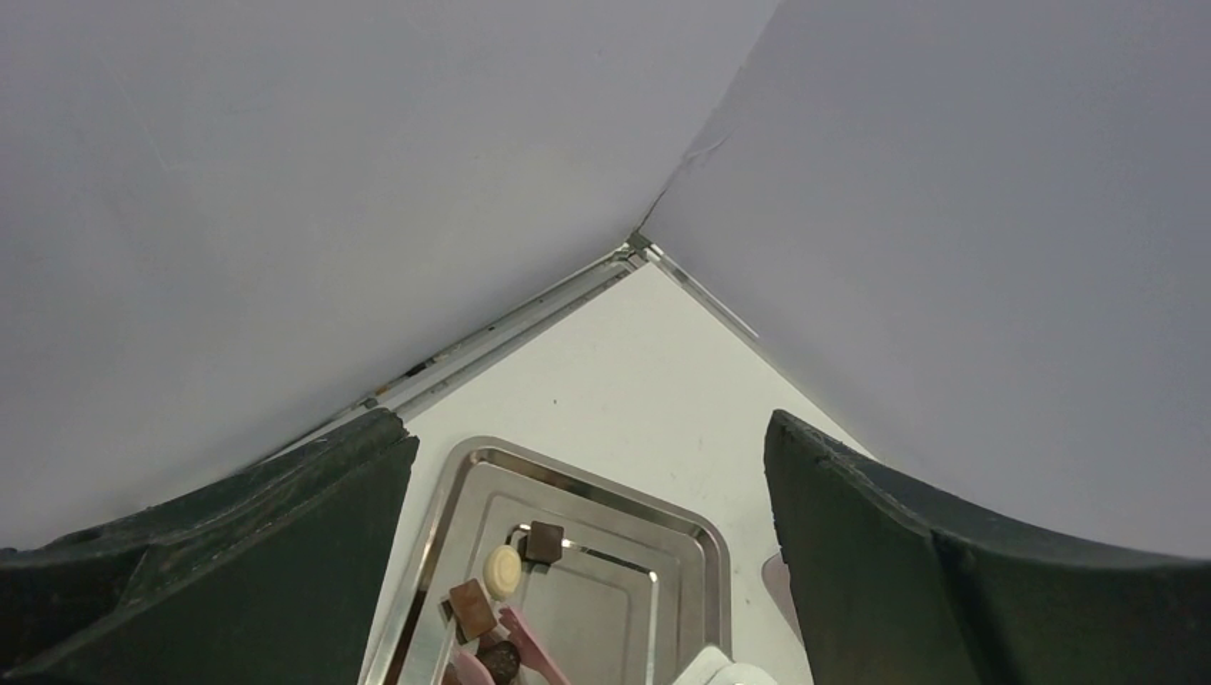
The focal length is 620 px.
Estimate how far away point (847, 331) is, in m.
0.734
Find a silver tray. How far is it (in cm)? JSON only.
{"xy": [624, 605], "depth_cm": 48.2}
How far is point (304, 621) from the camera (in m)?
0.098
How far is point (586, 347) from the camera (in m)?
0.649
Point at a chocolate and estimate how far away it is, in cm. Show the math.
Pixel: (469, 602)
Endpoints: (460, 586), (482, 634)
Apparent size = sqrt((482 - 460)**2 + (634 - 586)**2) = 53 px
Actual size ~ 3.5 cm
Depth = focal length * actual size / apparent size = 620 * 3.5 / 53 = 40.9 cm
